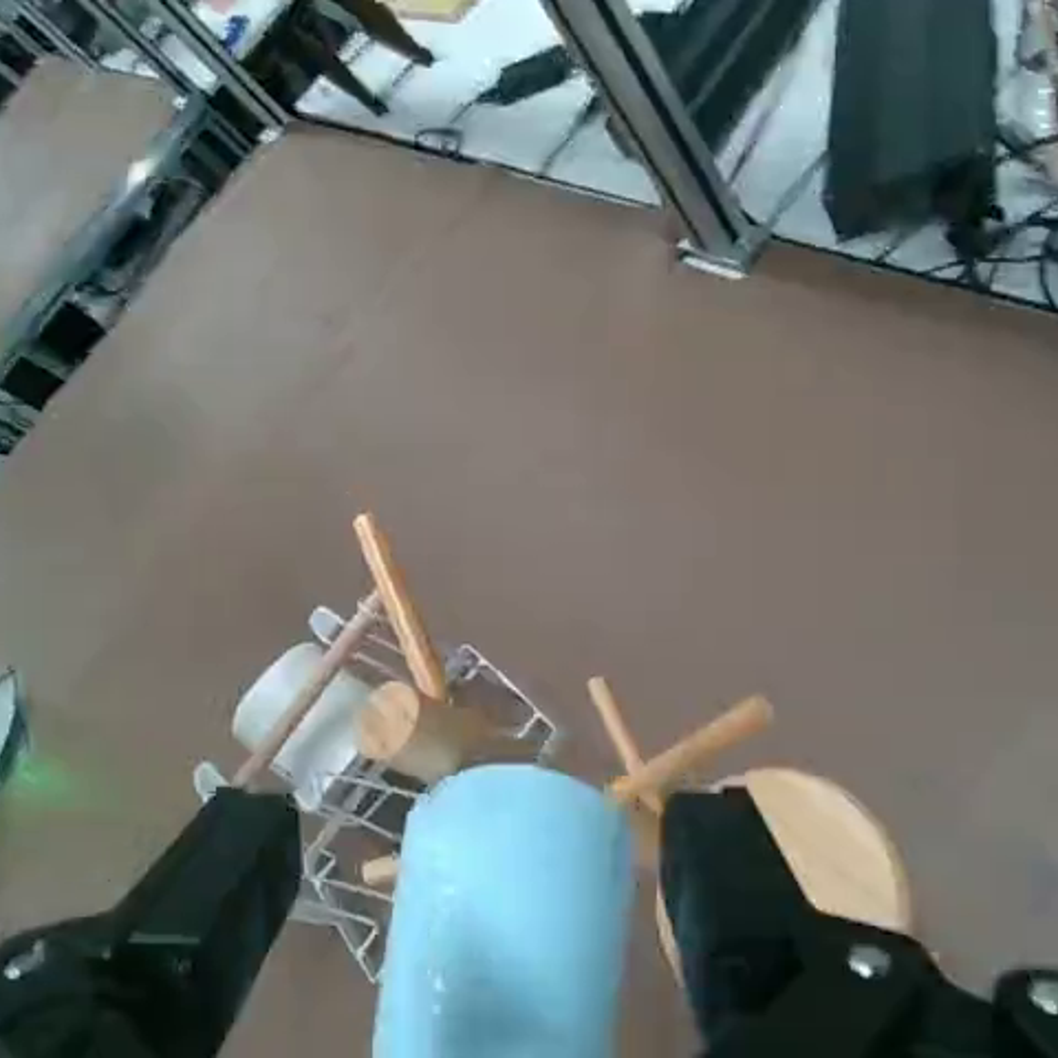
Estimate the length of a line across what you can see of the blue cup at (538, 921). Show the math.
Physical span ≈ 6.6 cm
Edges: (393, 903), (627, 933)
Span in the image = √((627 - 393)² + (933 - 903)²) = 236 px
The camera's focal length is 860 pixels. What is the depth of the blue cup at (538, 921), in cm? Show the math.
Depth = focal length × physical span / span in the image = 860 × 6.6 / 236 = 24.1 cm
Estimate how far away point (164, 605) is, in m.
1.048
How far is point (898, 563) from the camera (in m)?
0.549
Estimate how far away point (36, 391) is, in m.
3.151
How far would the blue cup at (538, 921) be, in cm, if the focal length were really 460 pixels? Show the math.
Depth = focal length × physical span / span in the image = 460 × 6.6 / 236 = 12.9 cm
